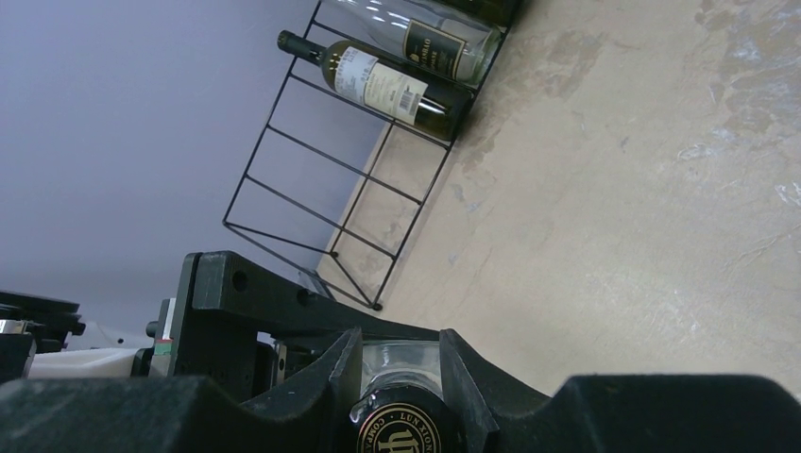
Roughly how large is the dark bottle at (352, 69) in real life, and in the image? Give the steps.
Real size ≈ 29.4 cm
Opposite edges: (279, 38), (464, 118)
Apparent size = √((464 − 279)² + (118 − 38)²) = 202 px
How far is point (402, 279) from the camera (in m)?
0.592
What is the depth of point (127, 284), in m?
0.714
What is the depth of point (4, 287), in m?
0.631
